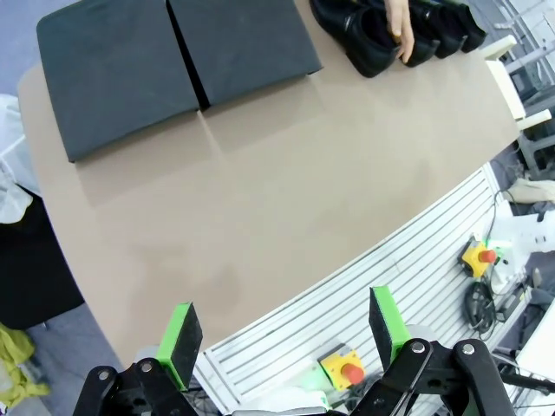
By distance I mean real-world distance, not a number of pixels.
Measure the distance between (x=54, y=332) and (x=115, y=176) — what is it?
1.17 metres

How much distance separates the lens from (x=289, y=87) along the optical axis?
55.3 centimetres

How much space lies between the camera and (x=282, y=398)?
1.879 feet

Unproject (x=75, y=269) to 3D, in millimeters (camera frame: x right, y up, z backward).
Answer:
(-322, -87, -414)

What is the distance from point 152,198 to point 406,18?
1.892 ft

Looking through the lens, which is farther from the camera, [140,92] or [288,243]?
[288,243]

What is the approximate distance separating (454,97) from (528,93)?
79.44 inches

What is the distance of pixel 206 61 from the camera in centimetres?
43.3

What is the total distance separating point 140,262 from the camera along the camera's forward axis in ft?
1.47

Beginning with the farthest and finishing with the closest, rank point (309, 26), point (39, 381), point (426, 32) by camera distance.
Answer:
1. point (39, 381)
2. point (426, 32)
3. point (309, 26)

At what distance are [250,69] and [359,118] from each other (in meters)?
0.24

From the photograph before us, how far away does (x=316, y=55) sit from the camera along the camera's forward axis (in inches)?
19.71

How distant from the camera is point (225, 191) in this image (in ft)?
1.64

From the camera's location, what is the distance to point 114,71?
0.38 meters

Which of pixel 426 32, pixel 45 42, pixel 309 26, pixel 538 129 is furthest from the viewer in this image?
pixel 538 129

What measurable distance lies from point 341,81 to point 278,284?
41.3 centimetres

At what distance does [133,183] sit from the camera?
0.46 meters

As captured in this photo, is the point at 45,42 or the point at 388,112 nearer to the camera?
the point at 45,42

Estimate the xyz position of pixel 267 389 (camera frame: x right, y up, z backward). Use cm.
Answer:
(-3.0, -38.2, -61.0)

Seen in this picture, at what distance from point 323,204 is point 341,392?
0.44m

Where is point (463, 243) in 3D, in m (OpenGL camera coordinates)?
(0.531, -0.088, -0.809)

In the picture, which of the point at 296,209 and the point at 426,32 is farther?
the point at 426,32

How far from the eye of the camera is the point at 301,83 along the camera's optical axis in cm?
56.1
